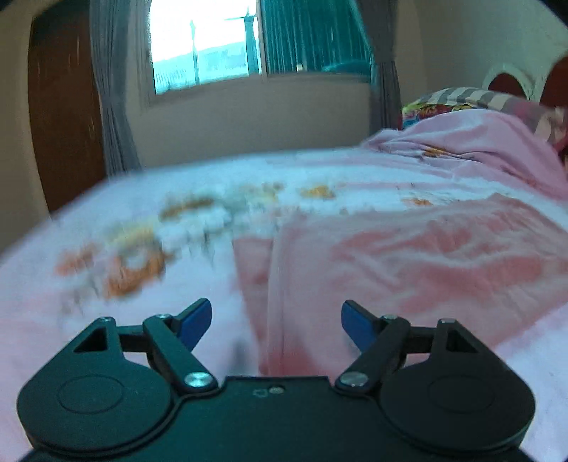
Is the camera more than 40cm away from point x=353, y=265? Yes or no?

No.

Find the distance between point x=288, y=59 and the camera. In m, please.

About 1.822m.

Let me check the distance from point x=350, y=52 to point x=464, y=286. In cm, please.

About 210.4cm.

